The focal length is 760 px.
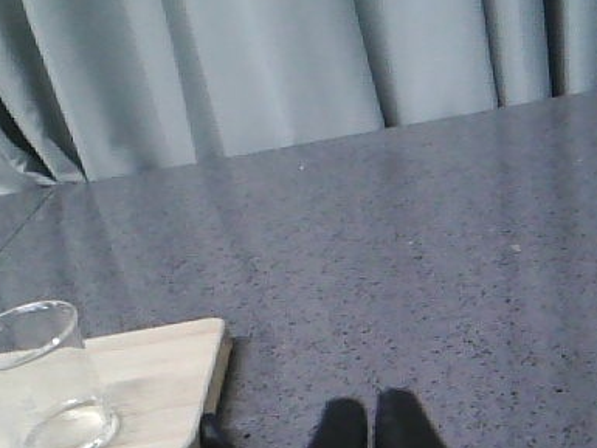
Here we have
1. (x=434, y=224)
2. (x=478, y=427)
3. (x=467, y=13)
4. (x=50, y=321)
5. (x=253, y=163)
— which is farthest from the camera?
(x=253, y=163)

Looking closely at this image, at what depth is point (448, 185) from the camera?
569 millimetres

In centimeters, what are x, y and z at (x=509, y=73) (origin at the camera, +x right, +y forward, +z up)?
(19.4, 68.8, 13.9)

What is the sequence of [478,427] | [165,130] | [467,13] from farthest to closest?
[165,130]
[467,13]
[478,427]

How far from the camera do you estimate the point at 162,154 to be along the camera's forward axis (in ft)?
2.50

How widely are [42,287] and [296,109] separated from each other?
280 mm

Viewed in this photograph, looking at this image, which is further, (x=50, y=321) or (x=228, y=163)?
(x=228, y=163)

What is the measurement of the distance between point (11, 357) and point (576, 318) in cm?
26.8

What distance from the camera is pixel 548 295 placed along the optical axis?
0.41 metres

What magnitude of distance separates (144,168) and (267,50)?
173 millimetres

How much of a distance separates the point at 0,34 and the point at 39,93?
0.06 meters

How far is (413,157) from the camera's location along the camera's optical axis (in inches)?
25.08

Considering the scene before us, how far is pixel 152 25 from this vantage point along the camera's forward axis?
71.6 centimetres

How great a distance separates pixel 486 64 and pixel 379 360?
0.39 m

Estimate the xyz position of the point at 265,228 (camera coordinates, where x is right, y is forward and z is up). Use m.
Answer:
(-0.024, 0.569, -0.004)

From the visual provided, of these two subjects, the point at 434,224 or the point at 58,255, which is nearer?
the point at 434,224

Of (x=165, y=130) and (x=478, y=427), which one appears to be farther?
(x=165, y=130)

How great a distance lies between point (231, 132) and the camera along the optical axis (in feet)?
2.48

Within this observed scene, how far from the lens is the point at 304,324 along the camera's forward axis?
43.5 centimetres

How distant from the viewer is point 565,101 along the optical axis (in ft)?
2.23

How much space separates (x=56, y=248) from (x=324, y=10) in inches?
11.83

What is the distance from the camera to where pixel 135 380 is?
0.39m

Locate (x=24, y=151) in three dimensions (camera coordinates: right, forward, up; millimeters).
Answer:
(-255, 750, 68)
